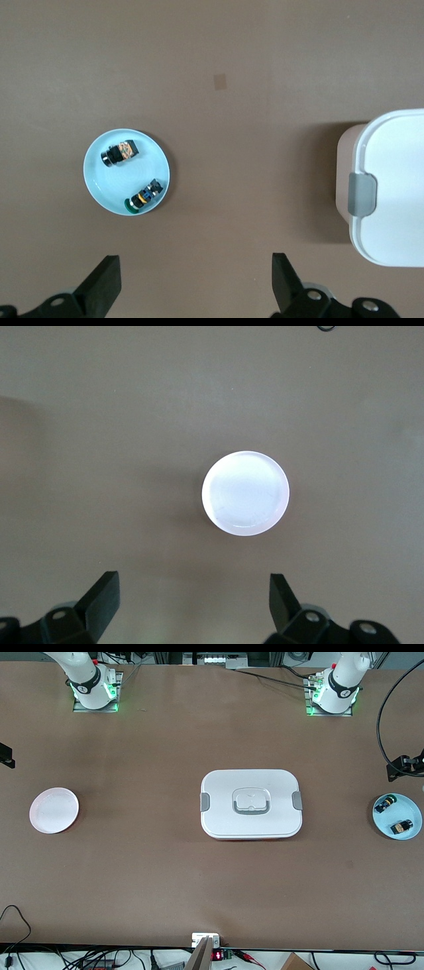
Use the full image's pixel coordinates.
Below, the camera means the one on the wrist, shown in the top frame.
Give me the range from the camera to the switch @ (123, 151). Report lengths in meters.
Answer: 0.52 metres
How should I move — left/right, up/down — so the gripper aims at the switch @ (123, 151), in meters?
Answer: left 0.18 metres; up 0.05 metres
